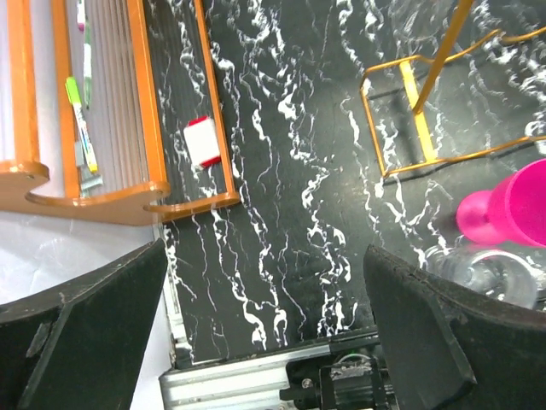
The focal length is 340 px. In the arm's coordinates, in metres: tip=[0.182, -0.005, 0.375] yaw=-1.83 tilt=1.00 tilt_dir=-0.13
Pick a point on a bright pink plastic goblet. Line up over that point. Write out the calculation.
Bright pink plastic goblet: at (508, 213)
Where the gripper would land: (316, 247)
Gap right in the image ≈ 0.187 m
Gap up in the image ≈ 0.032 m
Image right, in the arm's axes = (cos(yaw), sin(yaw)) = (cos(-1.83), sin(-1.83)) = (-0.256, -0.967)
Image up, in the arm's axes = (-sin(yaw), cos(yaw)) = (0.967, -0.256)
Move = gap right × image right + gap up × image up = 0.187 × (-0.256, -0.967) + 0.032 × (0.967, -0.256) = (-0.017, -0.189) m
Target = tip + move = (0.182, -0.005) + (-0.017, -0.189) = (0.165, -0.194) m
Length of the move = √((-0.017)² + (-0.189)²) = 0.190 m
Lined up to begin with (within 0.02 m)? 0.190 ≥ 0.02, so no
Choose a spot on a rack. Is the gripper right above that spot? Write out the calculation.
Rack: at (124, 119)
Where the gripper would land: (316, 247)
Gap right in the image ≈ -0.234 m
Gap up in the image ≈ 0.164 m
Image right, in the arm's axes = (cos(yaw), sin(yaw)) = (cos(-1.83), sin(-1.83)) = (-0.256, -0.967)
Image up, in the arm's axes = (-sin(yaw), cos(yaw)) = (0.967, -0.256)
Move = gap right × image right + gap up × image up = -0.234 × (-0.256, -0.967) + 0.164 × (0.967, -0.256) = (0.218, 0.184) m
Target = tip + move = (0.182, -0.005) + (0.218, 0.184) = (0.400, 0.179) m
Length of the move = √(0.218² + 0.184²) = 0.285 m
Lined up (within 0.02 m)? 0.285 ≥ 0.02, so no
